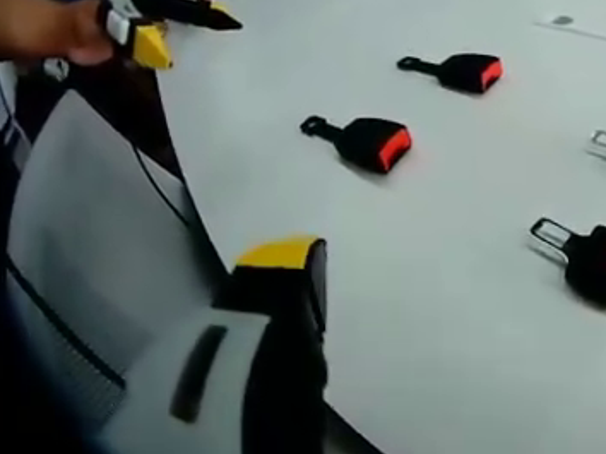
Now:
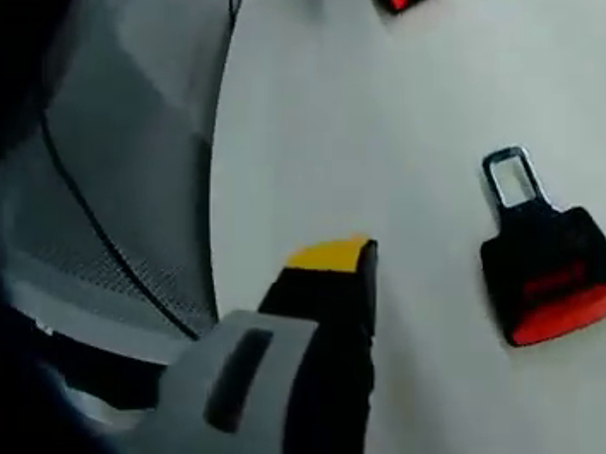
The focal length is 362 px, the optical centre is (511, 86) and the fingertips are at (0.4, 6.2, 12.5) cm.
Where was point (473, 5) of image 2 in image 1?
[433, 153]
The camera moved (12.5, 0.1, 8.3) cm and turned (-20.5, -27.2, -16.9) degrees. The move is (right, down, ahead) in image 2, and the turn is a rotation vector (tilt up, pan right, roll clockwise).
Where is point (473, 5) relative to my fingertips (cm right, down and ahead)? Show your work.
In image 1: (433, 153)
Lens distortion: small
With the camera's turn undone = (433, 153) rotated by (20.5, 27.2, 16.9) degrees = (611, 22)
Disparity in x = 611 - 473 = 138 px
Pixels from centre = 611 - 511 = 100 px
Depth = (focal length × move right - pixels from centre × move ahead) / disparity = (362 × 12.5 - 100 × 8.3) / 138 = (4525 - 830) / 138 = 3695 / 138 = 26.8 cm
Right of the camera = (x - centre x) × depth / focal length = (473 - 511) × 26.8 / 362 = -2.8 cm
Down from the camera = (y - centre y) × depth / focal length = (5 - 86) × 26.8 / 362 = -6.0 cm
Offset = (right, down, depth) - fingertips = (-2.8, -6.0, 26.8) - (0.4, 6.2, 12.5) = (-3.2, -12.2, 14.3) cm
Between the fingers? no
